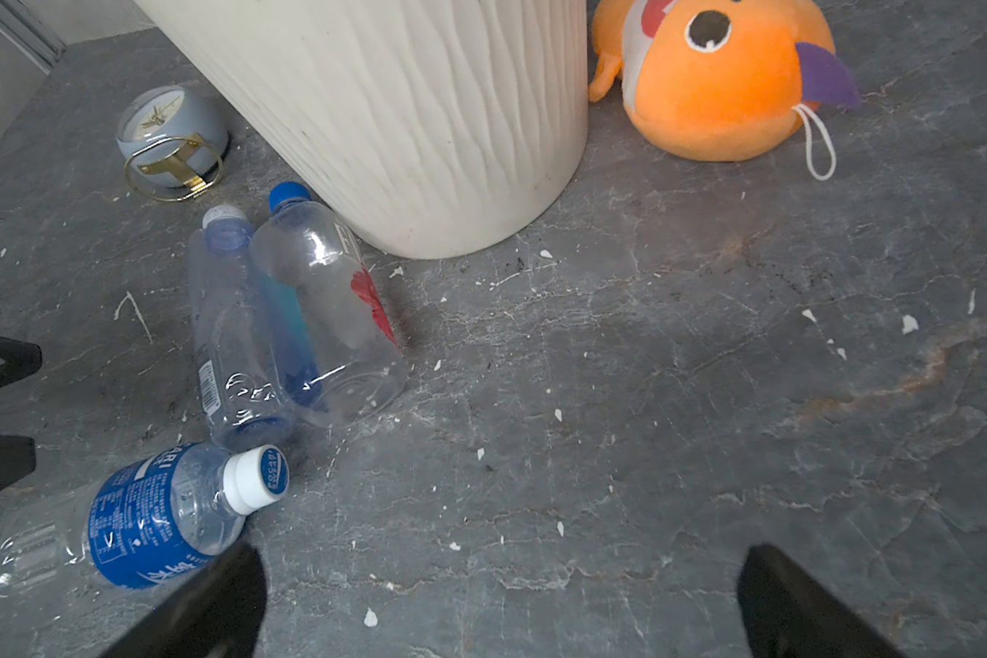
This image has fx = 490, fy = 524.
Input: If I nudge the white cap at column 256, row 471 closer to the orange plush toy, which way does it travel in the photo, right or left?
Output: Right.
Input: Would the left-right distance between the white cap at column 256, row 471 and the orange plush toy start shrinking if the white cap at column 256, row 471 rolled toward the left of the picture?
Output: No.
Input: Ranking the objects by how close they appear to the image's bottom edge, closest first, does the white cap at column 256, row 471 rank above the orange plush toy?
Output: Yes.
